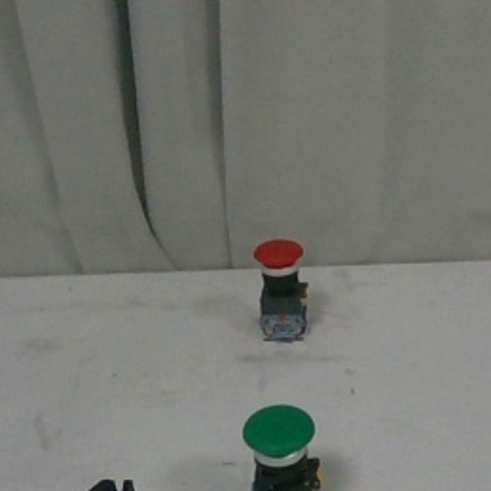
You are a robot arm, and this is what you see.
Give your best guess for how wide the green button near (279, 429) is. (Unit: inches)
1.4 inches
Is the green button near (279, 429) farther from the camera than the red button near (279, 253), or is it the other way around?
The red button
